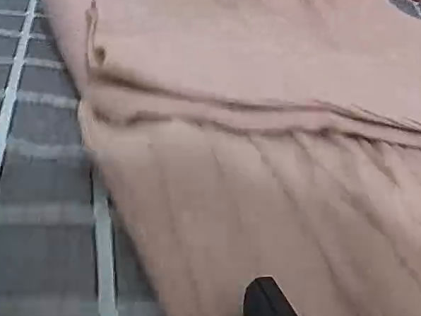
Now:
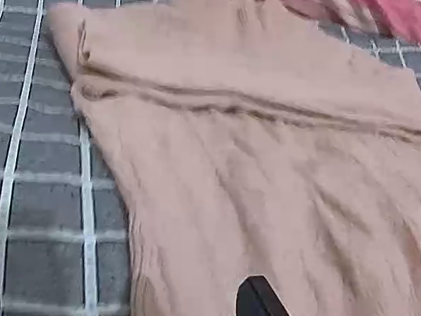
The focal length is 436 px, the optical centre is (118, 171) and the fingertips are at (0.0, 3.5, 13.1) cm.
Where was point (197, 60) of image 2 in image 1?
[264, 53]
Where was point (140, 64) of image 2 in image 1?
[183, 68]
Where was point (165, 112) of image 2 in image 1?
[231, 144]
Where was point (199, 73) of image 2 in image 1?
[270, 79]
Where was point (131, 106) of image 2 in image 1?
[178, 137]
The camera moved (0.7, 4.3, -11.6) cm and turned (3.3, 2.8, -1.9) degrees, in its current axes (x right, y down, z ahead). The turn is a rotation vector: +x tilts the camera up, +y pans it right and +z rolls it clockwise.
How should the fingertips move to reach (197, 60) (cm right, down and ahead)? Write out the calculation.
In image 1: (264, 53)
Lens distortion: too large to triangulate
Estimated depth: about 34.4 cm
Right of the camera: about 6.4 cm
Down from the camera: about -9.1 cm
Offset = (right, down, depth) - fingertips = (6.4, -9.1, 34.4) - (0.0, 3.5, 13.1) = (6.4, -12.6, 21.3) cm
Between the fingers? no
